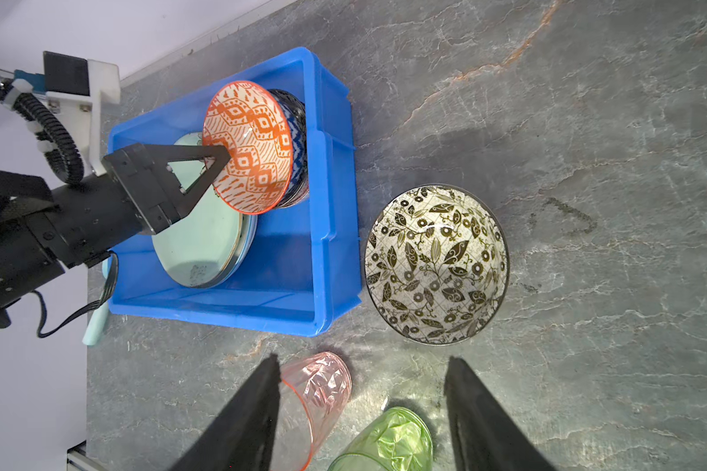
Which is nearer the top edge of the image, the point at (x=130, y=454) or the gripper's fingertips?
The gripper's fingertips are nearer the top of the image than the point at (x=130, y=454).
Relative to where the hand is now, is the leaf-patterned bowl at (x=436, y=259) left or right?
The answer is right.
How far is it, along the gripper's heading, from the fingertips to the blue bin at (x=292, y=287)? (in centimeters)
The blue bin at (x=292, y=287) is 23.9 cm ahead.
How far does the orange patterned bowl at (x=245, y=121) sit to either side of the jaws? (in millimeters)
Should be 113 mm to the left.
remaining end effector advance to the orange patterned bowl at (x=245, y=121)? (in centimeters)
It's 24.4 cm.
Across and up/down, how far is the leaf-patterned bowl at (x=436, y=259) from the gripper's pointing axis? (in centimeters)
Go 7.3 cm to the right and 8.5 cm down.
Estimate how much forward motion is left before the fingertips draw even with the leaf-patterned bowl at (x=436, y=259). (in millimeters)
Roughly 170 mm ahead of the tips.
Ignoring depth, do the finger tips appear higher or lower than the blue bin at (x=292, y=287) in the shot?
The finger tips are lower in the shot.
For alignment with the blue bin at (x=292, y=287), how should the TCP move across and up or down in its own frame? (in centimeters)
To line the gripper up with the blue bin at (x=292, y=287) in its own frame, it should move 8.5 cm to the left and 17.5 cm down.
